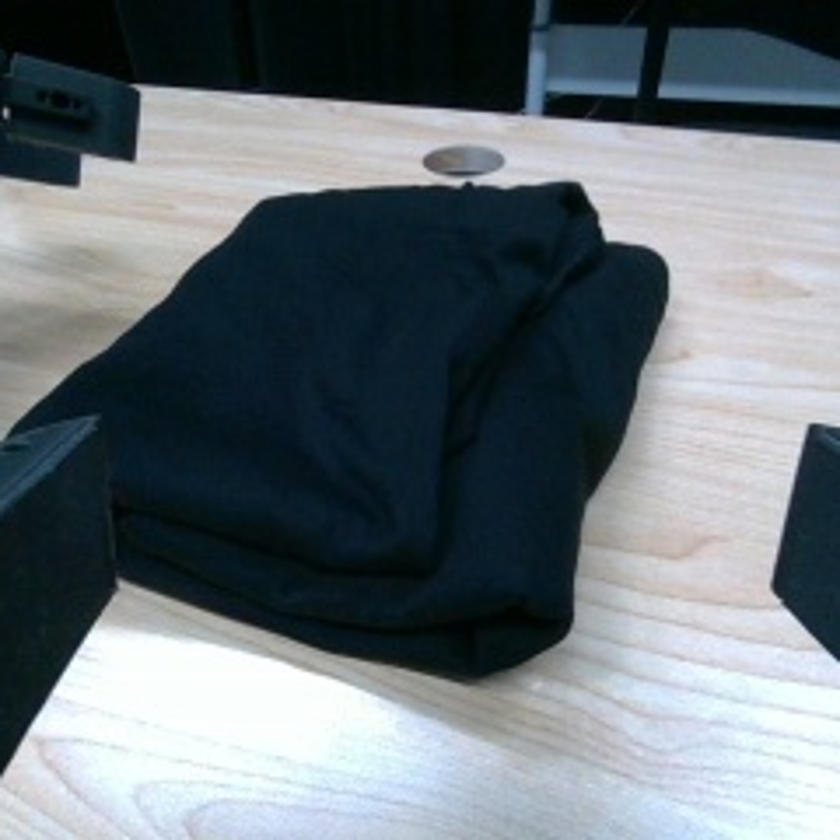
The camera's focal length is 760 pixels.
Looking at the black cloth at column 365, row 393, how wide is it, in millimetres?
It measures about 170 millimetres.
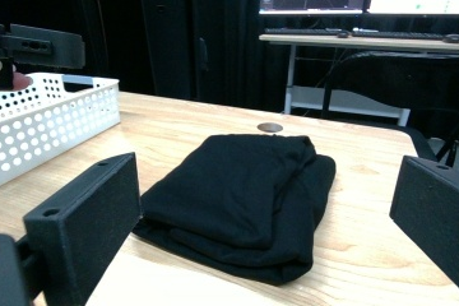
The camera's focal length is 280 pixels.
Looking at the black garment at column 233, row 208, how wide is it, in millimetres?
It measures about 168 millimetres.
